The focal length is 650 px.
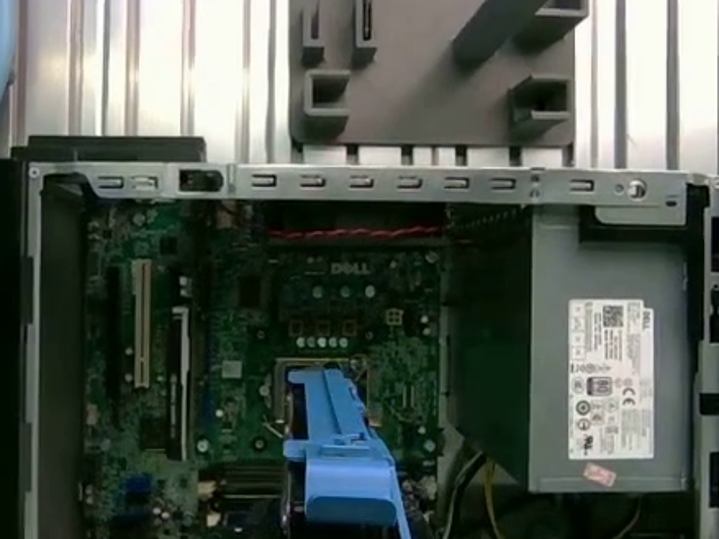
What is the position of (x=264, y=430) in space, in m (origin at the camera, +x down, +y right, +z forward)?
(0.110, -0.065, 0.441)

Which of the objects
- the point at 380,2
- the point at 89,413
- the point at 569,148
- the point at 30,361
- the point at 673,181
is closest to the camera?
the point at 30,361

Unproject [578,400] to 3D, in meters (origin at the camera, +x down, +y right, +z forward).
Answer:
(0.063, 0.105, 0.324)

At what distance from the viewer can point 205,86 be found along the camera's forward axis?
1.485ft

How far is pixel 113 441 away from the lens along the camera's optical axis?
1.399ft

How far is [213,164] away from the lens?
287mm

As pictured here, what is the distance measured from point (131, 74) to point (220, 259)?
147 mm

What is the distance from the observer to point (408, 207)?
12.52 inches

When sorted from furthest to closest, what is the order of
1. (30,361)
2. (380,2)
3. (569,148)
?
(569,148), (380,2), (30,361)

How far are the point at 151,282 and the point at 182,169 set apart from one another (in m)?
0.165

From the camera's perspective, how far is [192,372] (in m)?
0.367

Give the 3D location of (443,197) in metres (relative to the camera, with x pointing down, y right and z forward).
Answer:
(-0.033, 0.038, 0.303)

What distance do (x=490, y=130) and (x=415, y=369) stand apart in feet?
0.589

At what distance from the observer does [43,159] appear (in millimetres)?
287

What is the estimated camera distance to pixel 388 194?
0.976 feet

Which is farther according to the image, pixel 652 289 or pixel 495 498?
pixel 495 498

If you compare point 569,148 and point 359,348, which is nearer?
point 359,348

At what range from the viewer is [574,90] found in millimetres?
446

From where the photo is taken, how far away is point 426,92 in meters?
0.471

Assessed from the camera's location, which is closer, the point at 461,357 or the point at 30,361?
the point at 30,361

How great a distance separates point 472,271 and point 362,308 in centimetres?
8.0

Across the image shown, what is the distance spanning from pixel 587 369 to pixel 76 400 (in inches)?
11.73

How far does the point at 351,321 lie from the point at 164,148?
185mm
